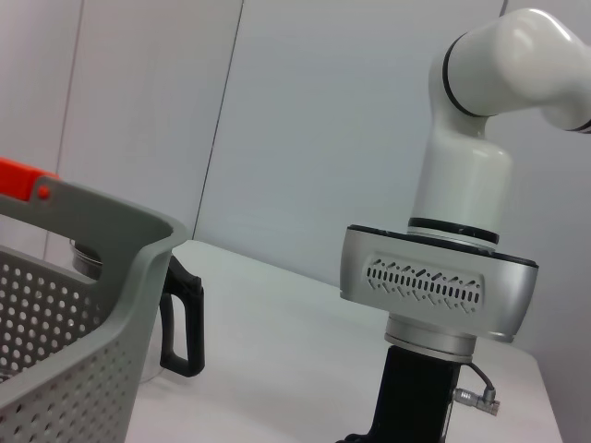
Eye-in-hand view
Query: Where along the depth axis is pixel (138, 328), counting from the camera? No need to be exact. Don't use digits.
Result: Thirty-one centimetres.
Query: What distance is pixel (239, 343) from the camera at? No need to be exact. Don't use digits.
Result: Sixty-four centimetres.
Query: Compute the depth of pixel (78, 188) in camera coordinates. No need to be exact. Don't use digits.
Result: Thirty-eight centimetres.
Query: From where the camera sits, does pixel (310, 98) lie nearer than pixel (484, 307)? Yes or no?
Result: No.
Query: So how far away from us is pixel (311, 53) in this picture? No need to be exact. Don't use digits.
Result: Eighty-seven centimetres.
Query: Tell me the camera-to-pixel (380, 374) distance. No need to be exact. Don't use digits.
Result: Sixty-five centimetres.
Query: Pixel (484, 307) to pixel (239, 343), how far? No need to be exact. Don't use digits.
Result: Thirty-five centimetres.
